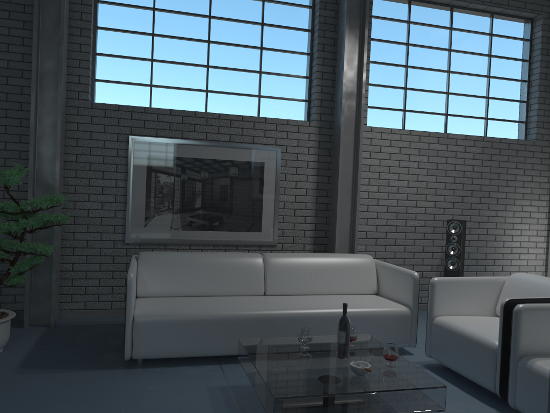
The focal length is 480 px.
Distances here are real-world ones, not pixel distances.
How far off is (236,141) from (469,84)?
2949 mm

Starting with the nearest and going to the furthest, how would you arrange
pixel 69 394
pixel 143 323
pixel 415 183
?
pixel 69 394 < pixel 143 323 < pixel 415 183

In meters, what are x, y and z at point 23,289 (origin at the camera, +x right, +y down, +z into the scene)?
(-2.27, 0.75, 4.30)

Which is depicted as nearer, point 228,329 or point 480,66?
point 228,329

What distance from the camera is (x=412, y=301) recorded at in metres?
3.79

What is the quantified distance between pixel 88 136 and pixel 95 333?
177 cm

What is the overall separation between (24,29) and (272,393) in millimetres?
3868

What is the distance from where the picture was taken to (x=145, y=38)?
4690 millimetres

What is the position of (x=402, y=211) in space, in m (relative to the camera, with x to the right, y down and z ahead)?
(1.40, 0.05, 5.26)

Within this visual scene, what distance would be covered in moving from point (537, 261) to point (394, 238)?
195 centimetres

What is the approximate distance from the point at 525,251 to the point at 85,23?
5.39 meters

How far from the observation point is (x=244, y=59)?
16.2 ft

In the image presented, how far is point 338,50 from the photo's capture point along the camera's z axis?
485cm

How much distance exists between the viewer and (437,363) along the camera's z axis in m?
3.61

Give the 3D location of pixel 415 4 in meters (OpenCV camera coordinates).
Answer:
(1.61, -2.30, 5.43)

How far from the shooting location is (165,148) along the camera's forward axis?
4.57 meters

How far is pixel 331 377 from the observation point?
8.02 ft

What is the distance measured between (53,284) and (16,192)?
36.0 inches

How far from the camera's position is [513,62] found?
5.79m

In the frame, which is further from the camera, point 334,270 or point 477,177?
point 477,177

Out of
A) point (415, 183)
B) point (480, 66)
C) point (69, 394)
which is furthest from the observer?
point (480, 66)

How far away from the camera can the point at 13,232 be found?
3.09 m

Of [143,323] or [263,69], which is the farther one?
[263,69]
